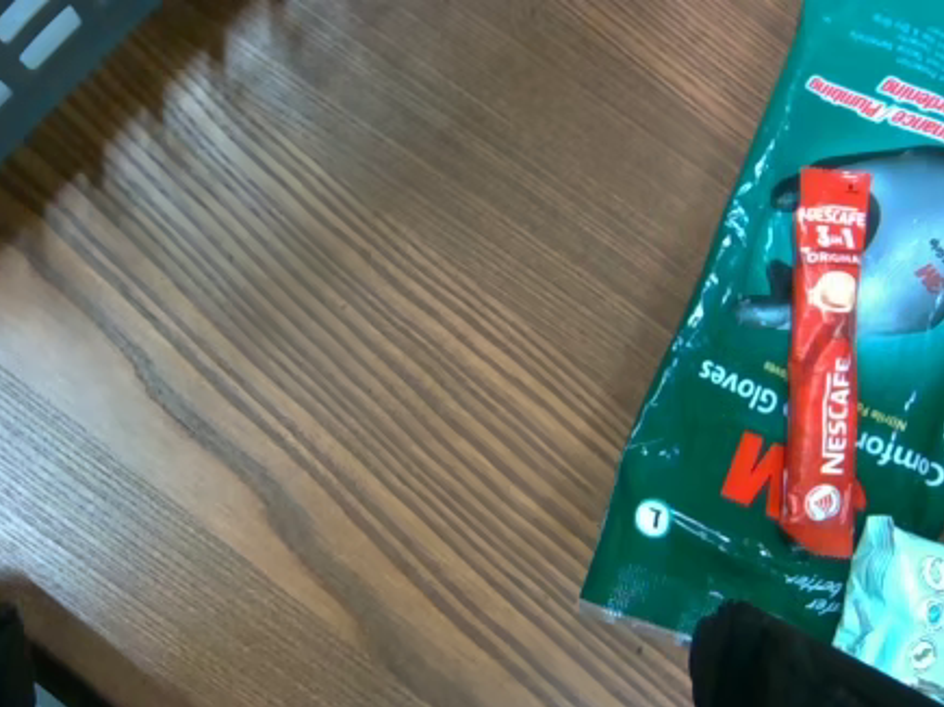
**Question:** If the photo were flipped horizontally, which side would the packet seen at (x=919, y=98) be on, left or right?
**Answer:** left

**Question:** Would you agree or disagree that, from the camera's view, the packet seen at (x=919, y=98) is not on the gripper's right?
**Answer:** disagree

